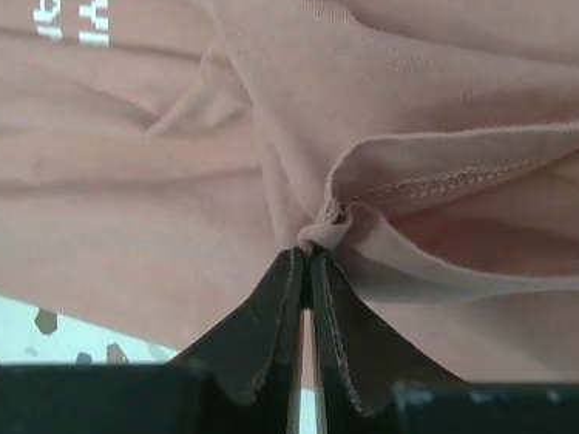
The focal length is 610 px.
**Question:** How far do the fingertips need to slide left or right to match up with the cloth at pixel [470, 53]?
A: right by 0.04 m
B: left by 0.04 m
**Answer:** A

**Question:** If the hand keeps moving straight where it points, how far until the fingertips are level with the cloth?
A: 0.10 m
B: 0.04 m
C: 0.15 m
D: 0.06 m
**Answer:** B

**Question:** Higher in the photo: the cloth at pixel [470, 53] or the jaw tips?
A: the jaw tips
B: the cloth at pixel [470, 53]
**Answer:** B

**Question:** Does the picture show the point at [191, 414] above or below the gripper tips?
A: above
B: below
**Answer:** B

